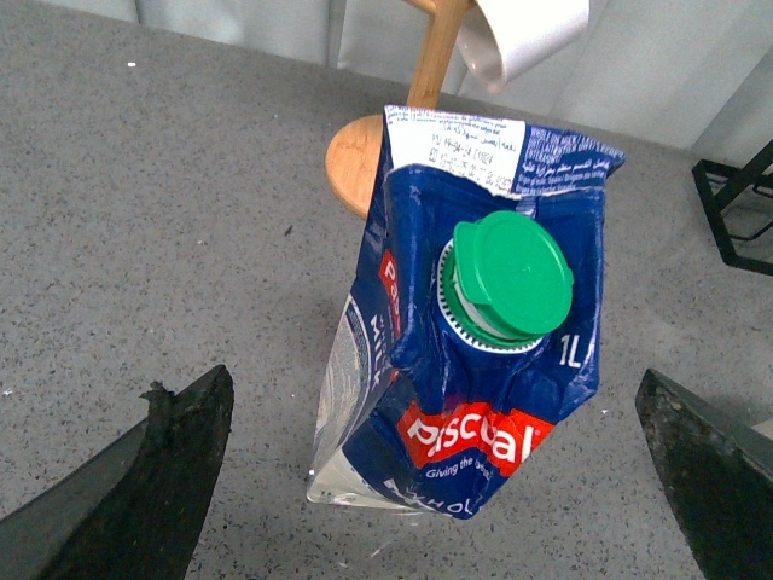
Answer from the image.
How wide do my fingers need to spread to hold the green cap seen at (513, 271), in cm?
3.1cm

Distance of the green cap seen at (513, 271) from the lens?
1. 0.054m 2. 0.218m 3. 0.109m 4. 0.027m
3. 0.109m

